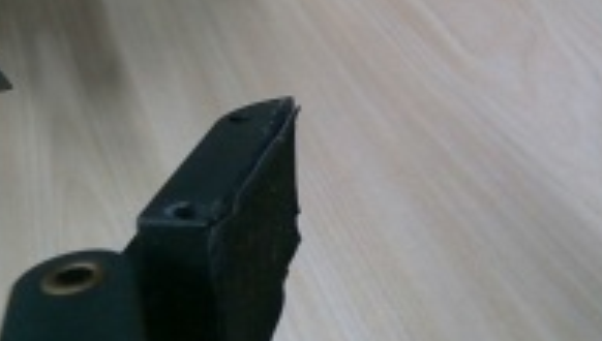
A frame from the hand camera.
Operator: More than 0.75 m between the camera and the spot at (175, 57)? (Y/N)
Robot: N.
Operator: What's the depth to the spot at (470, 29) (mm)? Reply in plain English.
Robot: The spot at (470, 29) lies at roughly 256 mm from the camera.
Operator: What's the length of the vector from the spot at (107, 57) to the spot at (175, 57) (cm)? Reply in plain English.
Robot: Taking depth into account, the spot at (107, 57) and the spot at (175, 57) are 3.9 cm apart.
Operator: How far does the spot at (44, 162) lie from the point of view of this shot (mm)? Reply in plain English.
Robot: The spot at (44, 162) has a depth from the camera of 312 mm.
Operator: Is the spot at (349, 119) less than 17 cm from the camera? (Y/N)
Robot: N.
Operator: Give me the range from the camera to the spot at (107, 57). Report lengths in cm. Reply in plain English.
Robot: Looking through the camera, the spot at (107, 57) is about 33.4 cm away.
